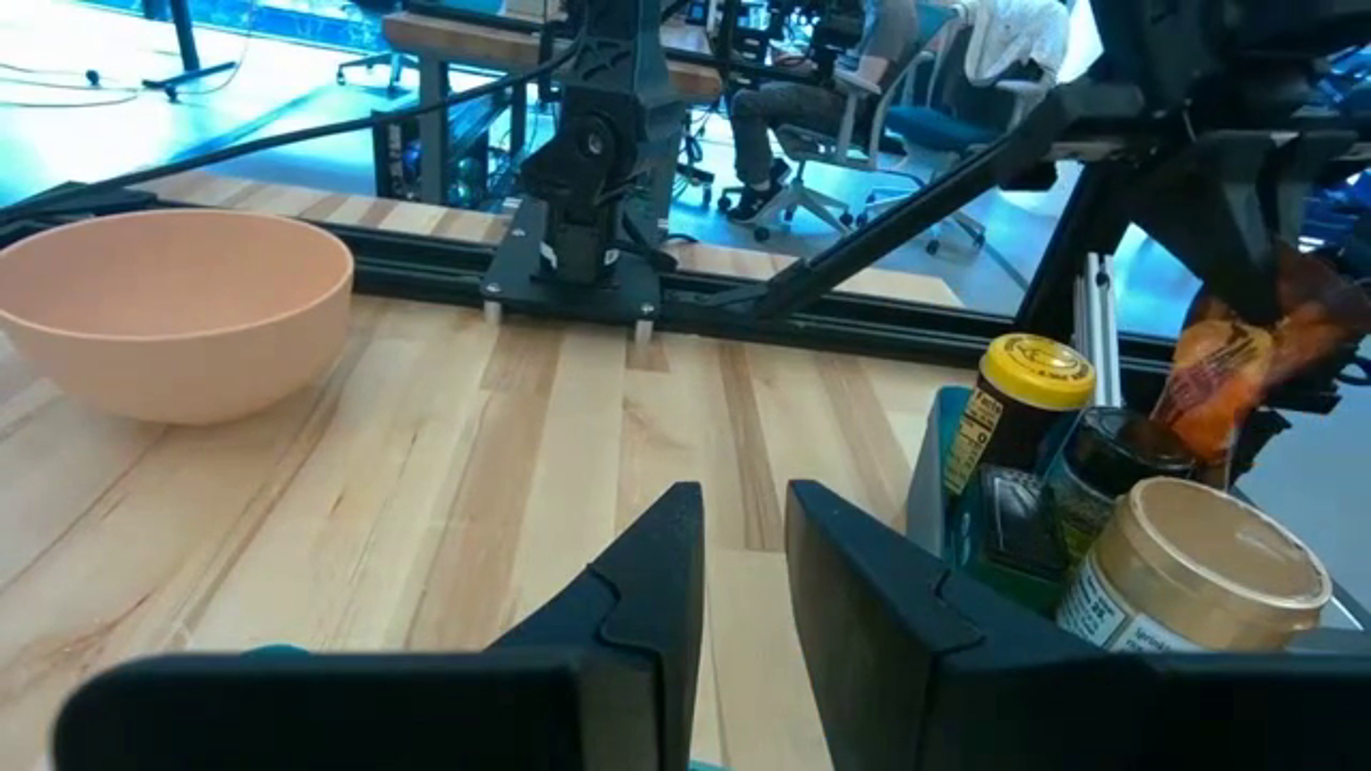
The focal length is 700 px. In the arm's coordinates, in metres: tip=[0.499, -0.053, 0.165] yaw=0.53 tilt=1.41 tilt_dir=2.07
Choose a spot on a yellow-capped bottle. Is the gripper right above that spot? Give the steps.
Yellow-capped bottle: pixel (1018, 407)
Going straight down, the gripper lands: below the picture
Gap right in the picture ~ 0.152 m
Gap up in the picture ~ 0.186 m
Picture right, in the arm's axes = (cos(yaw), sin(yaw)) = (cos(0.53), sin(0.53)) = (0.863, 0.506)
Picture up, in the arm's axes = (-sin(yaw), cos(yaw)) = (-0.506, 0.863)
Move = gap right * picture right + gap up * picture up = 0.152 * (0.863, 0.506) + 0.186 * (-0.506, 0.863) = (0.037, 0.237) m
Goal = tip + move = (0.499, -0.053) + (0.037, 0.237) = (0.536, 0.184) m
Distance to move = sqrt(0.037**2 + 0.237**2) = 0.240 m
Lined up (within 0.02 m)? 0.240 >= 0.02, so no
